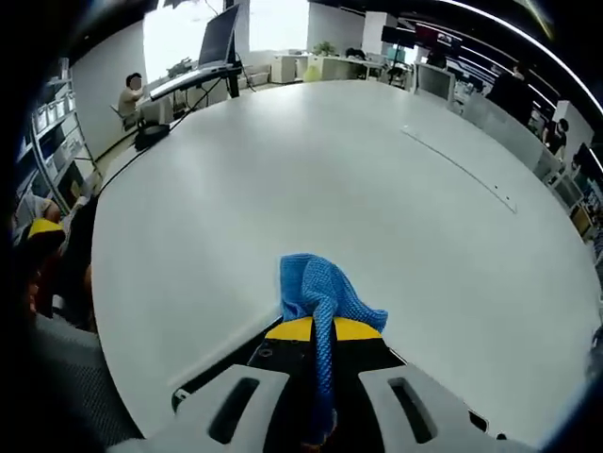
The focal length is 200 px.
The camera sees the spot at pixel (371, 258) at a depth of 0.17 m.
The camera sees the spot at pixel (302, 120) at a depth of 0.34 m.
The camera sees the spot at pixel (297, 77) at a depth of 3.61 m.
The camera sees the spot at pixel (443, 376) at a depth of 0.10 m.
The camera sees the spot at pixel (411, 320) at a depth of 0.13 m.
The camera sees the spot at pixel (189, 153) at a depth of 0.27 m.
